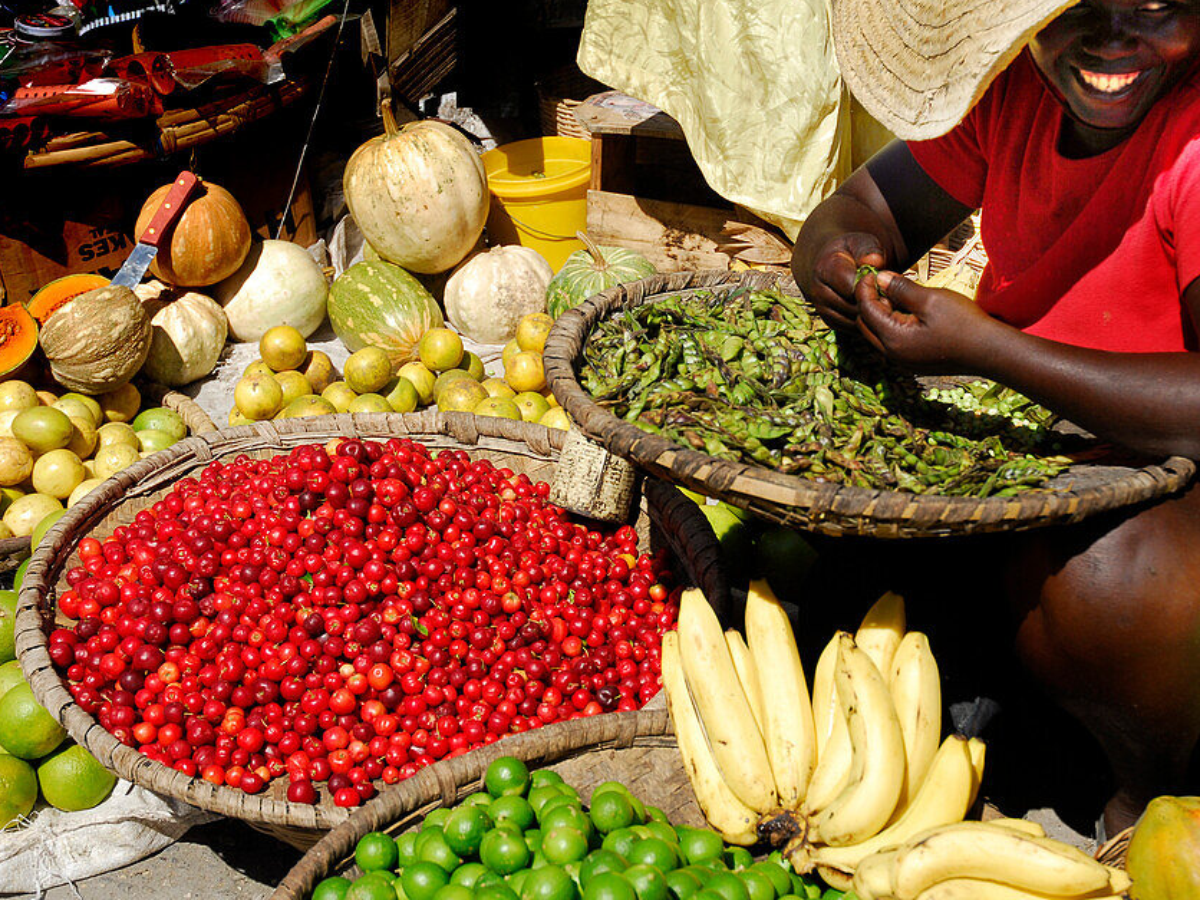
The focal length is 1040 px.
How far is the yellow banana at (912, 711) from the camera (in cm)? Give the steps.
Opposite edges: (906, 633), (916, 792)
Real size ≈ 32.1 cm
Apparent size = √((916 − 906)² + (792 − 633)²) = 159 px
Depth = focal length × real size ÷ apparent size = 1040 × 32.1 ÷ 159 = 210.0 cm
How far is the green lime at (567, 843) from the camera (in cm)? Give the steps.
Opposite edges: (541, 845), (588, 846)
Real size ≈ 8.1 cm
Apparent size = √((588 − 541)² + (846 − 845)²) = 47 px
Depth = focal length × real size ÷ apparent size = 1040 × 8.1 ÷ 47 = 179.2 cm
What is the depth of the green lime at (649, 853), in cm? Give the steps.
Opposite edges: (629, 848), (680, 862)
Real size ≈ 9.0 cm
Apparent size = √((680 − 629)² + (862 − 848)²) = 53 px
Depth = focal length × real size ÷ apparent size = 1040 × 9.0 ÷ 53 = 176.6 cm
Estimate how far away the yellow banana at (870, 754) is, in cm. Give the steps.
Opposite edges: (858, 647), (831, 846)
Real size ≈ 37.1 cm
Apparent size = √((858 − 831)² + (846 − 647)²) = 201 px
Depth = focal length × real size ÷ apparent size = 1040 × 37.1 ÷ 201 = 192.0 cm
